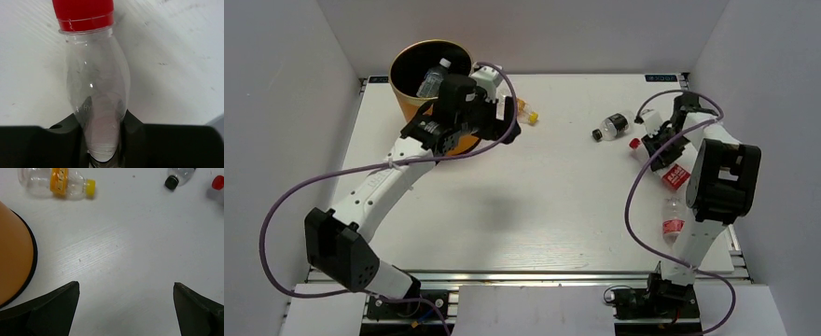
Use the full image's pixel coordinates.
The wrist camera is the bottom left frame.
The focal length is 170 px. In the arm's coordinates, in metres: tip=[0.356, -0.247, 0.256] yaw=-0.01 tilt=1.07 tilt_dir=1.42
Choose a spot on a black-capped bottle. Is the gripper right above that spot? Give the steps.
Black-capped bottle: pixel (180, 171)
Where the gripper would land: (102, 291)
Error right in the picture ≈ 0.177 m
Error up in the picture ≈ 0.295 m
Picture right, in the arm's axes = (cos(yaw), sin(yaw)) = (cos(-0.01), sin(-0.01)) = (1.000, -0.010)
Picture up, in the arm's axes = (-sin(yaw), cos(yaw)) = (0.010, 1.000)
Move = error right · picture right + error up · picture up = 0.177 · (1.000, -0.010) + 0.295 · (0.010, 1.000) = (0.180, 0.293) m
Target = tip + move = (0.356, -0.247) + (0.180, 0.293) = (0.536, 0.046) m
Length of the move = √(0.180² + 0.293²) = 0.344 m
Lined up (within 0.02 m)? 0.344 ≥ 0.02, so no
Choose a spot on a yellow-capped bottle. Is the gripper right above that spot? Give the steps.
Yellow-capped bottle: pixel (57, 184)
Where the gripper would land: (102, 291)
Error right in the picture ≈ -0.102 m
Error up in the picture ≈ 0.213 m
Picture right, in the arm's axes = (cos(yaw), sin(yaw)) = (cos(-0.01), sin(-0.01)) = (1.000, -0.010)
Picture up, in the arm's axes = (-sin(yaw), cos(yaw)) = (0.010, 1.000)
Move = error right · picture right + error up · picture up = -0.102 · (1.000, -0.010) + 0.213 · (0.010, 1.000) = (-0.100, 0.214) m
Target = tip + move = (0.356, -0.247) + (-0.100, 0.214) = (0.256, -0.033) m
Length of the move = √((-0.100)² + 0.214²) = 0.236 m
Lined up (within 0.02 m)? 0.236 ≥ 0.02, so no
